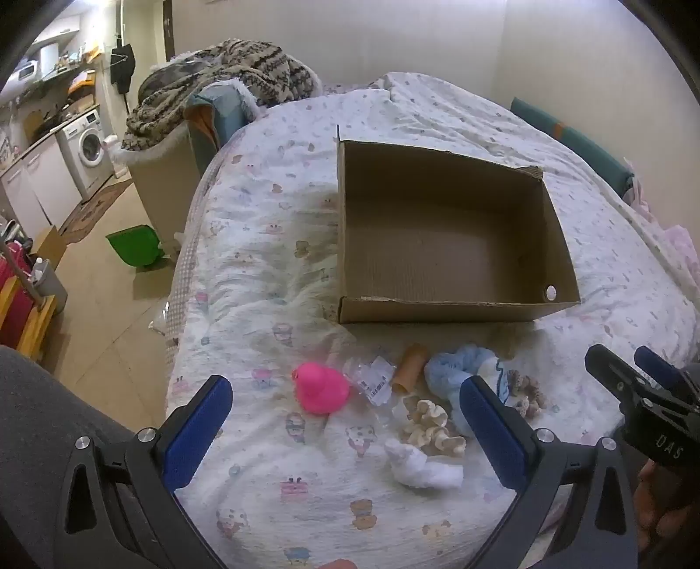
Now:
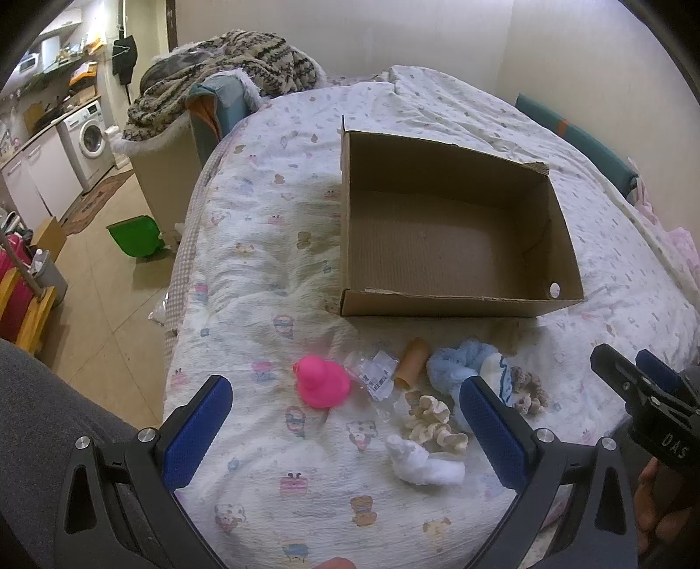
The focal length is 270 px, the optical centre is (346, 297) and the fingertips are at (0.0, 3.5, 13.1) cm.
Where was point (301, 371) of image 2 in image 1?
[300, 377]
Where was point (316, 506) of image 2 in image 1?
[317, 510]
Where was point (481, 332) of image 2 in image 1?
[478, 337]
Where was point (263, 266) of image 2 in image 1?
[262, 275]
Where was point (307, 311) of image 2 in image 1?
[305, 319]
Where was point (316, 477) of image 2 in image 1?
[316, 482]
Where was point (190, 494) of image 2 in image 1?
[192, 499]
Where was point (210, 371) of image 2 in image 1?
[210, 375]
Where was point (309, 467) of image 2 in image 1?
[310, 472]
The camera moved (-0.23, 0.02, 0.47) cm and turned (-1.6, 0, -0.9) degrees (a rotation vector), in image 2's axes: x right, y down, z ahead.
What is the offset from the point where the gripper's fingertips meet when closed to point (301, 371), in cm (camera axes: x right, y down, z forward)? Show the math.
In image 1: (300, 377)
Lens distortion: small
Without the rotation = (300, 377) rotated by (1.6, 0, 0.9) degrees = (299, 368)
Disparity in y = 368 - 371 = -3 px, too small to triangulate
Depth by eye: about 21.5 cm
Right of the camera: about -3.7 cm
Down from the camera: about 6.1 cm
From the fingertips = (right, down, depth) - fingertips = (-3.7, 6.1, 21.5) - (0.0, 3.5, 13.1) = (-3.7, 2.6, 8.4) cm
Is that point where the fingertips would close? no
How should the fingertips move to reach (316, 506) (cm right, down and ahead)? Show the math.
In image 1: (317, 510)
Lens distortion: too large to triangulate
Depth by eye: about 16.7 cm
Right of the camera: about -2.3 cm
Down from the camera: about 16.6 cm
From the fingertips = (right, down, depth) - fingertips = (-2.3, 16.6, 16.7) - (0.0, 3.5, 13.1) = (-2.3, 13.1, 3.6) cm
Is that point where the fingertips would close? no
